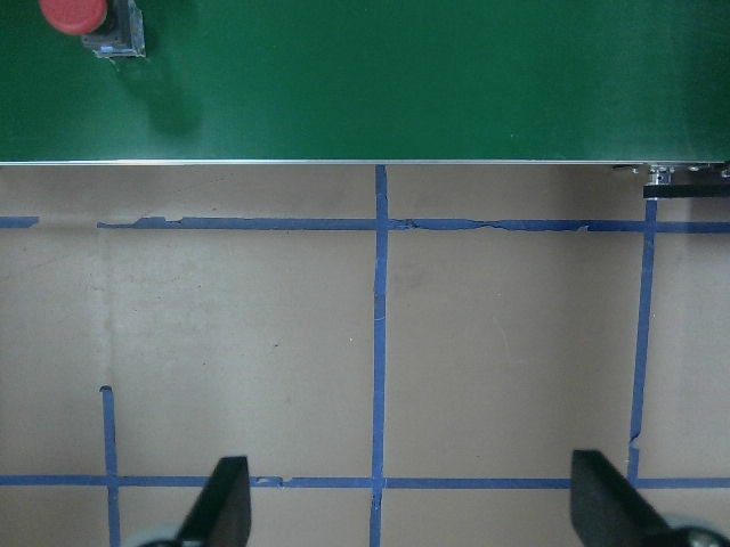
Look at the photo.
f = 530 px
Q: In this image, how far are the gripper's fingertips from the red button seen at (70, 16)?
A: About 32.9 cm
